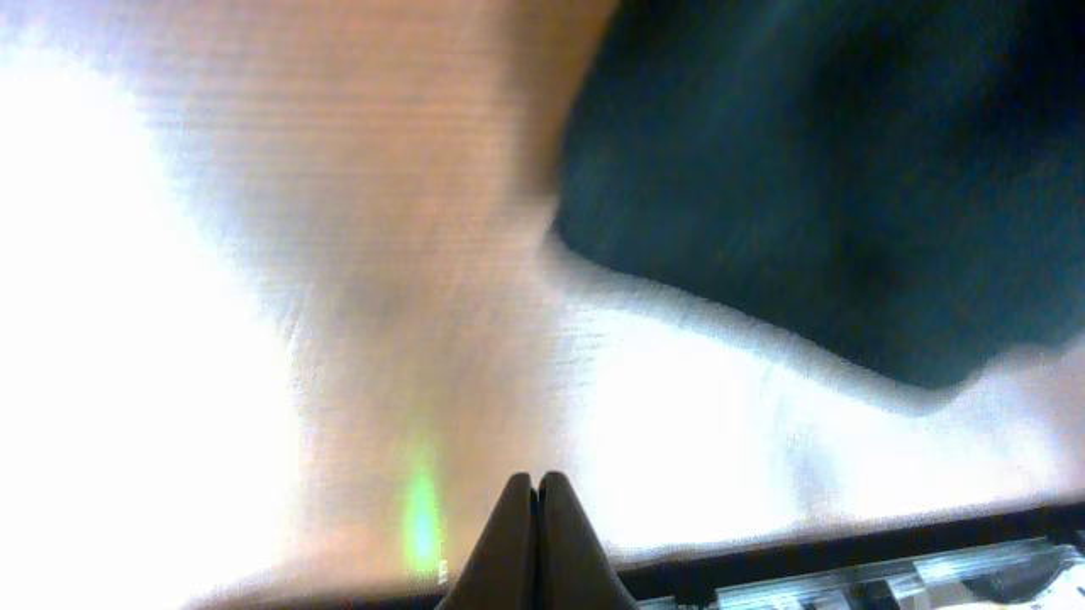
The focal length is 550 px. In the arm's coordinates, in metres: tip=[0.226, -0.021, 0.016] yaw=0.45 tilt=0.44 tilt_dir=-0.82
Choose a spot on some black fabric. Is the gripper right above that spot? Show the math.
Black fabric: pixel (823, 155)
Where the gripper would land: (520, 358)
Offset right in the image ≈ 0.048 m
Offset up in the image ≈ 0.044 m
Image right, in the arm's axes = (cos(yaw), sin(yaw)) = (cos(0.45), sin(0.45)) = (0.900, 0.435)
Image up, in the arm's axes = (-sin(yaw), cos(yaw)) = (-0.435, 0.900)
Move = offset right × image right + offset up × image up = 0.048 × (0.900, 0.435) + 0.044 × (-0.435, 0.900) = (0.024, 0.060) m
Goal = tip + move = (0.226, -0.021) + (0.024, 0.060) = (0.250, 0.039) m
Distance to move = √(0.024² + 0.060²) = 0.065 m
Lined up (within 0.02 m)? 0.065 ≥ 0.02, so no
